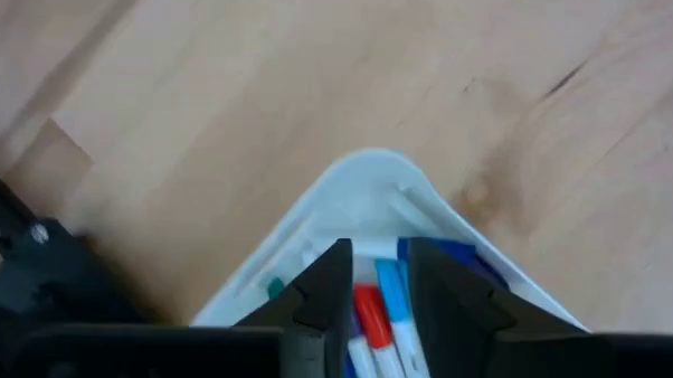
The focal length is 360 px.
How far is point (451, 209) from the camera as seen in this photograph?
0.665 feet

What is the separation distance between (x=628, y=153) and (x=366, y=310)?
16.9 cm

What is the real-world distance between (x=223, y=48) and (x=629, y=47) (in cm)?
23.1

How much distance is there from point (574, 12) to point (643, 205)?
0.368ft

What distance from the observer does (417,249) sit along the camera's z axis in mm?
93

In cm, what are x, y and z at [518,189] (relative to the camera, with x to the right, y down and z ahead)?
(10.2, 0.0, 20.4)

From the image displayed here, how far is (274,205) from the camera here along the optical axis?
22.0cm

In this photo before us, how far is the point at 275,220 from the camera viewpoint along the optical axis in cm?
22.1

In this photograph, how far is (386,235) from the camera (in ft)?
0.698

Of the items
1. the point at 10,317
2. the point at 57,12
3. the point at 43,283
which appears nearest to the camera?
the point at 10,317

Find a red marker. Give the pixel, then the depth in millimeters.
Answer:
(368, 318), 208 millimeters

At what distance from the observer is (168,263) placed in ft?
0.751

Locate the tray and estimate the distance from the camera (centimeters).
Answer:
[366,176], 21.4 centimeters

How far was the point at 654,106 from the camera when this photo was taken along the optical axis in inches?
7.67

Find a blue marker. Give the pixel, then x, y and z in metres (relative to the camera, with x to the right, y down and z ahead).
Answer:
(392,310), at (0.032, 0.070, 0.207)

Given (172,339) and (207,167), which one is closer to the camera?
(172,339)

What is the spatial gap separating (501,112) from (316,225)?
0.124 metres

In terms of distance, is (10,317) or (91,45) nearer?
(10,317)

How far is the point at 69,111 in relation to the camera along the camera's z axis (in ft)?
0.770

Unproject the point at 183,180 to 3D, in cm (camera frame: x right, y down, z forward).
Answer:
(-9.6, -0.5, 22.7)
